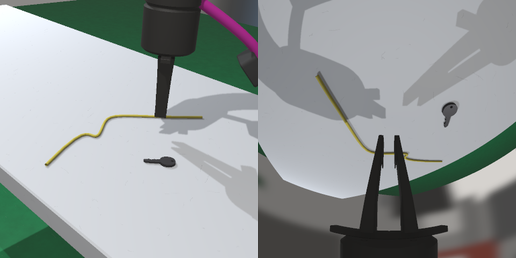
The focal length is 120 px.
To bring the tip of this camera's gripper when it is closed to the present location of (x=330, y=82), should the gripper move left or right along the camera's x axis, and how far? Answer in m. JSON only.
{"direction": "left", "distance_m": 0.063}

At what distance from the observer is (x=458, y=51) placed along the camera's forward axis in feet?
0.28

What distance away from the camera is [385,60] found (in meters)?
0.10

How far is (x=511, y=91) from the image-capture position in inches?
4.08

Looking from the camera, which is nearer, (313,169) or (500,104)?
(500,104)

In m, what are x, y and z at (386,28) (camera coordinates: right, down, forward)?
(-0.001, -0.083, 0.074)

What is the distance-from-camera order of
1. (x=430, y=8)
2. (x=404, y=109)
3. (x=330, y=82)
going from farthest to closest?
(x=404, y=109) → (x=330, y=82) → (x=430, y=8)

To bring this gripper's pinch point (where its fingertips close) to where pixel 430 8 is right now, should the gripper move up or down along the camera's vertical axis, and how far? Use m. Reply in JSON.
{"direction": "up", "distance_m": 0.111}

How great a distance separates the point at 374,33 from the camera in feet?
0.25

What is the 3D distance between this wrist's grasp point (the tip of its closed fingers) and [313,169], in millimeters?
321

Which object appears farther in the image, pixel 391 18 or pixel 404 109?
pixel 404 109

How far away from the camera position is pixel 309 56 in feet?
0.28

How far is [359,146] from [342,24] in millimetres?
180

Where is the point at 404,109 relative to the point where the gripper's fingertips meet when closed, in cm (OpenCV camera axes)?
(1.8, -3.6, 1.0)

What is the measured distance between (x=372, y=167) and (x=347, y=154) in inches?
5.58

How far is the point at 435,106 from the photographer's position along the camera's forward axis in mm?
137

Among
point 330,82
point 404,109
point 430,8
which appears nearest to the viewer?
point 430,8

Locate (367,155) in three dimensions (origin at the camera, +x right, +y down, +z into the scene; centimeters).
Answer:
(-3.7, 5.2, 22.7)

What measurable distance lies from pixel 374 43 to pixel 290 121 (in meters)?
0.18

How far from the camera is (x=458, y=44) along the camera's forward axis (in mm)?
78

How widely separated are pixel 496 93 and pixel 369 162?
0.873 ft

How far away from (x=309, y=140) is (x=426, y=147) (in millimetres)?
219

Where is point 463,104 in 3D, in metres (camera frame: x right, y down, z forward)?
(0.101, -0.032, 0.132)

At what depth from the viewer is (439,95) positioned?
125 mm

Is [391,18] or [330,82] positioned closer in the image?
[391,18]

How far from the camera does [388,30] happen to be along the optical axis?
75mm

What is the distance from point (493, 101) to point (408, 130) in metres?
0.14
